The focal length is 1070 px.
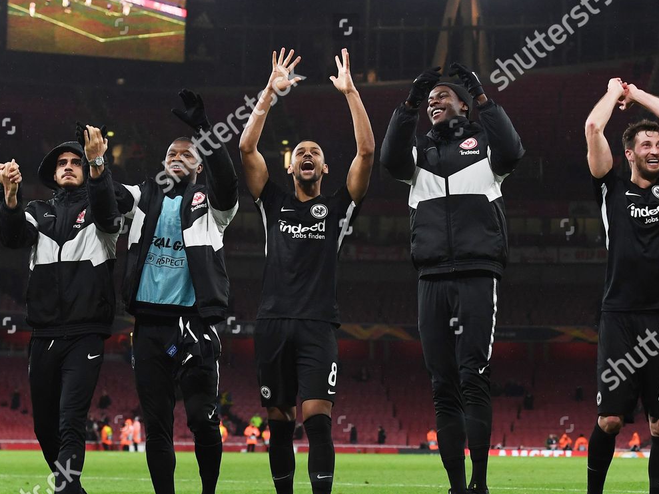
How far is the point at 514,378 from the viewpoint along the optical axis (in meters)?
44.6

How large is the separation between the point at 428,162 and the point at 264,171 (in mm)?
1122

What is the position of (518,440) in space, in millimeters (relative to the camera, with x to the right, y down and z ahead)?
(7306, 7476, 40835)

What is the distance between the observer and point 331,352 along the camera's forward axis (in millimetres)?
6941

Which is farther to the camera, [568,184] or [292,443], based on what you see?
[568,184]

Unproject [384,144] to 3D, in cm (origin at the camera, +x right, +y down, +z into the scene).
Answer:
(37, -69, 717)

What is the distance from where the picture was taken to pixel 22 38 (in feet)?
138

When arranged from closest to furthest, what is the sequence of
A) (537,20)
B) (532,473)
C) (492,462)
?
(532,473), (492,462), (537,20)

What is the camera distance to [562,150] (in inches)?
1733

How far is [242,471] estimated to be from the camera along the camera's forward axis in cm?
1923

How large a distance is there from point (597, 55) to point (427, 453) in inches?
725

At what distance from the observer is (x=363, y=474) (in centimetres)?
1848

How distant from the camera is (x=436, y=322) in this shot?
7.04 metres

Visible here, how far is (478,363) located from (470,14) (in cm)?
3856

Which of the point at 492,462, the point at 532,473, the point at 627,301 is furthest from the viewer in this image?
the point at 492,462

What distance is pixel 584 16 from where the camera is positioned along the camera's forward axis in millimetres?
42635

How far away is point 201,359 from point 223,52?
1532 inches

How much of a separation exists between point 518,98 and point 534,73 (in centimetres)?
127

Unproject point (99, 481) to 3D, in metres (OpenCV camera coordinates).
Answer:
(-3.20, 3.27, 14.95)

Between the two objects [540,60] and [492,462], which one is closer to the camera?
[492,462]

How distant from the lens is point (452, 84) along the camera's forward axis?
7274 mm

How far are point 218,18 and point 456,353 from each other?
130ft
